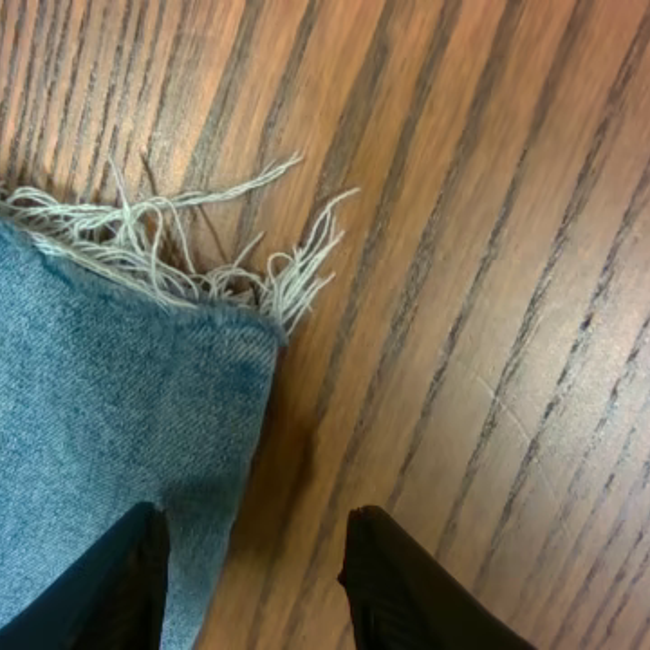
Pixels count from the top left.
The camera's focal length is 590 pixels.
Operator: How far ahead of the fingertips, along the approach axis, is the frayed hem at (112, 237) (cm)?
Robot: Around 3.2 centimeters to go.
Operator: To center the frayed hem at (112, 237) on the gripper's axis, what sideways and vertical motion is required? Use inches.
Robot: Shift 1.0 inches to the left and 1.6 inches up.
